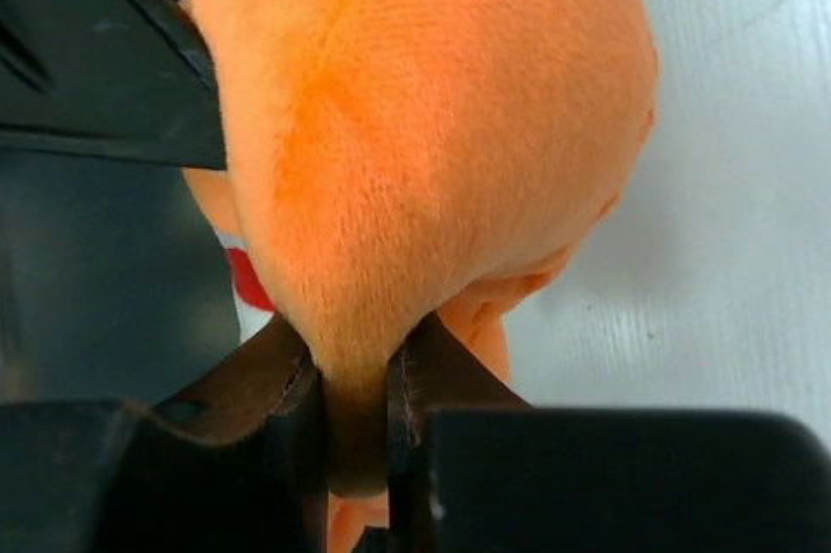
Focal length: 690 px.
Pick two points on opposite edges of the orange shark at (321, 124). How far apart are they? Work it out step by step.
Real size ≈ 8.2 cm
Endpoints: (183, 4), (523, 298)
Size in pixels = √((523 - 183)² + (298 - 4)²) = 449 px
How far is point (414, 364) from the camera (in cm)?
9.0
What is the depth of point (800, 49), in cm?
30.0
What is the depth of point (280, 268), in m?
0.091
